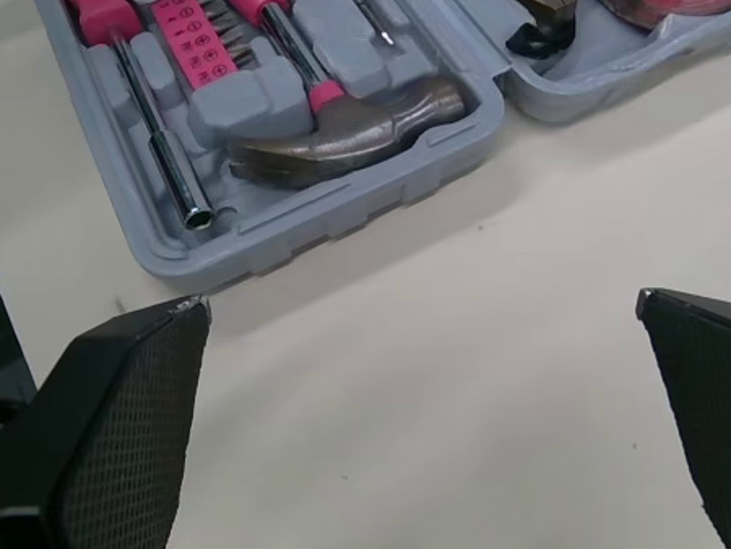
the surface at (85, 314) vs the surface at (471, 505) closest - the surface at (471, 505)
distance between the surface at (337, 345) and the surface at (471, 505) - 55mm
the surface at (337, 345) depth - 181mm
nearer to lens (the surface at (452, 73) / the surface at (389, 376)) - the surface at (389, 376)
the surface at (556, 202) depth estimate - 198mm
estimated depth of the surface at (702, 88) - 216mm
d(the surface at (452, 73), the surface at (702, 88)) - 89mm
the surface at (389, 376) distance from the surface at (556, 202) - 76mm
